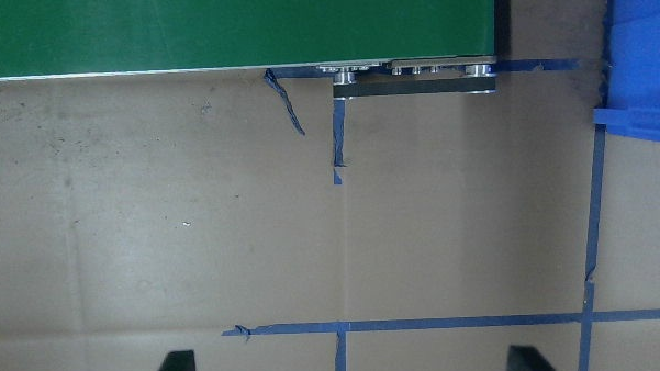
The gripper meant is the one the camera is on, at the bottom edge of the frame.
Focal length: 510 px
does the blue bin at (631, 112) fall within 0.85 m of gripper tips yes
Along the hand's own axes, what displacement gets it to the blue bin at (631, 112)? right: 0.244 m, then up: 0.080 m, then forward: 0.258 m
